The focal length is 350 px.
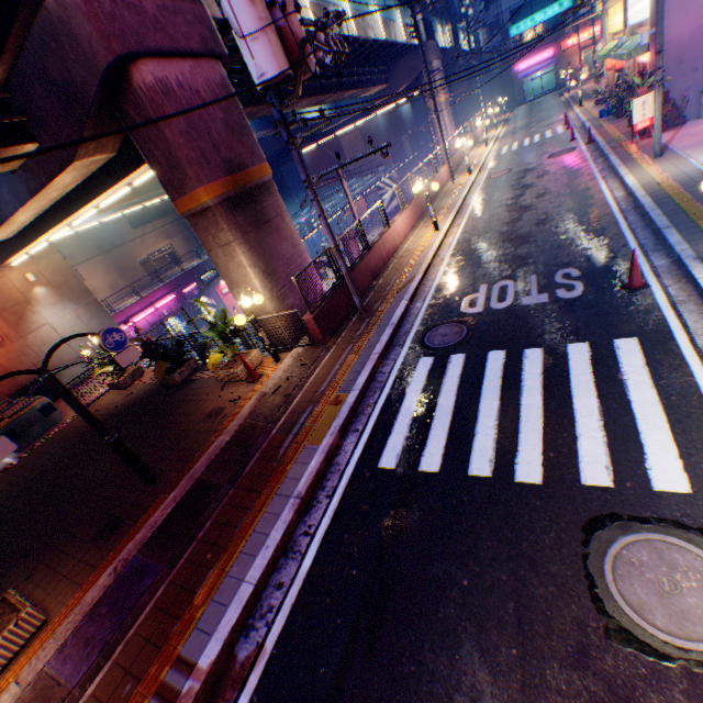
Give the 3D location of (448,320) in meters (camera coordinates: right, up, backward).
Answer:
(2.59, 0.83, -9.35)

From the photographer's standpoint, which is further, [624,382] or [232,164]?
[232,164]

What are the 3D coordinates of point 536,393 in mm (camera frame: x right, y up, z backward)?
(3221, -736, -6117)

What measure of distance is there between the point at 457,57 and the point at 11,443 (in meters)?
24.8

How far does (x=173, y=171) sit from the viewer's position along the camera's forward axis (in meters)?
9.23

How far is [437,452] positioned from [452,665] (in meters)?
2.80

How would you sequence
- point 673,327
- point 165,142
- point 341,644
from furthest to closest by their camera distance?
point 165,142 > point 673,327 > point 341,644

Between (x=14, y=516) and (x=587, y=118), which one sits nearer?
(x=14, y=516)

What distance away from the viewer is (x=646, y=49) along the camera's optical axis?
49.2ft

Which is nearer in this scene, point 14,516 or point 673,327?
point 673,327

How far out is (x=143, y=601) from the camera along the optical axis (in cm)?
545

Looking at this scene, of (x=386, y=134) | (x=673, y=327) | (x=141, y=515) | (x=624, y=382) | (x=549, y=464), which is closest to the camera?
(x=549, y=464)

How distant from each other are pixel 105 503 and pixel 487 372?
8.74 meters

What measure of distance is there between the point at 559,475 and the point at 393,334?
5646 mm

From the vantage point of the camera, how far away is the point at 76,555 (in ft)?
22.2

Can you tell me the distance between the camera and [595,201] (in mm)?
12062

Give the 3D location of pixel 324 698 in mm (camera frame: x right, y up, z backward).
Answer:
(-290, -3740, -3793)

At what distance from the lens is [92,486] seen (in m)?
8.69

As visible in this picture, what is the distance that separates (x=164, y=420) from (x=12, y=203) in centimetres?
928

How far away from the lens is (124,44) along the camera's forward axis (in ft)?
25.2

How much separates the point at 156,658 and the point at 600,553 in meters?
5.68

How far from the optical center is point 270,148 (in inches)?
1590

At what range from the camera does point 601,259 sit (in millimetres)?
8867
